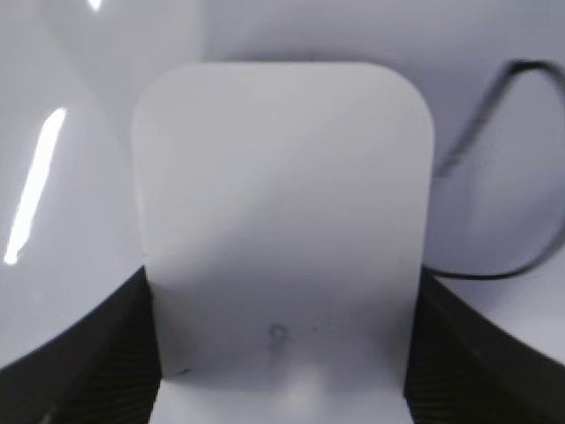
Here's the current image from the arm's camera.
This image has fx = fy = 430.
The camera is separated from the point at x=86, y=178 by 13.6 cm.
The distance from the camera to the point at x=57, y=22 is 11.6 cm.
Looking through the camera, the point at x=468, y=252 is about 12.2 cm away.
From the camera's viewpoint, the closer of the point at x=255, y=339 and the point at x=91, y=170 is the point at x=255, y=339.
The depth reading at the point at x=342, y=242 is 9.5 cm.
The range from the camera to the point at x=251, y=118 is 8.9 cm.
